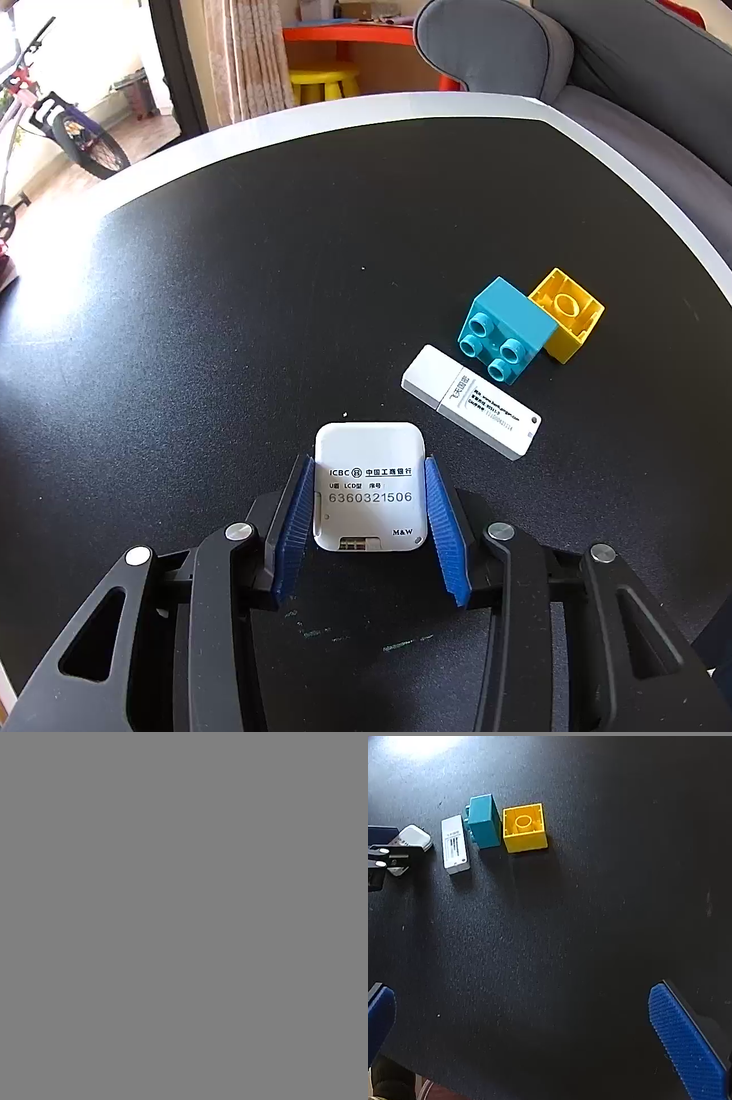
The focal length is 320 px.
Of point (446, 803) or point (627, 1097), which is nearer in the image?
point (627, 1097)

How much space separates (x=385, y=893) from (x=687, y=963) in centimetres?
24.2

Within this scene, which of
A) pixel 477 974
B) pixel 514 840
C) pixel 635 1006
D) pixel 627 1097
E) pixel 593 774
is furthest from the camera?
pixel 593 774

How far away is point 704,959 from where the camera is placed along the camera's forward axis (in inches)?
7.55

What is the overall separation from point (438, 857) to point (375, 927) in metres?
0.082

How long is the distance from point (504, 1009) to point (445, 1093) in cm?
35.5

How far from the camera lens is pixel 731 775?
270mm

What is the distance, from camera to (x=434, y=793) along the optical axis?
0.302 m

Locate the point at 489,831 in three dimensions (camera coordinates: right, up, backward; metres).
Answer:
(-0.047, 0.067, -0.238)

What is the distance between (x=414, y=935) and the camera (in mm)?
224

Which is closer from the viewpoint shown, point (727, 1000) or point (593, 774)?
point (727, 1000)

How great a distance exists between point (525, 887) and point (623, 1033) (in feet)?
0.406

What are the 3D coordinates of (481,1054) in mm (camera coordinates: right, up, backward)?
(-41, -85, -180)

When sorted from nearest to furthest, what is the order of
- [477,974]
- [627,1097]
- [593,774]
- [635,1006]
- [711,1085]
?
[711,1085] < [627,1097] < [635,1006] < [477,974] < [593,774]

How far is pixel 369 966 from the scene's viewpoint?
21.5 centimetres

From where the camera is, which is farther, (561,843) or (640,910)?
(561,843)

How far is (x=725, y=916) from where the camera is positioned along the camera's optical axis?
0.203 metres

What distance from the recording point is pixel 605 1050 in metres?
0.174

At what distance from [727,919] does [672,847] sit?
72mm

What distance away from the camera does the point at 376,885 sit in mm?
186

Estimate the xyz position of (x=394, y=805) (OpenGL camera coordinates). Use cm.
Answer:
(-17.0, 12.3, -30.3)

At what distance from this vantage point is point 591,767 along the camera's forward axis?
291mm

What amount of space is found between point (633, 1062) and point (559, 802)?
8.56 inches
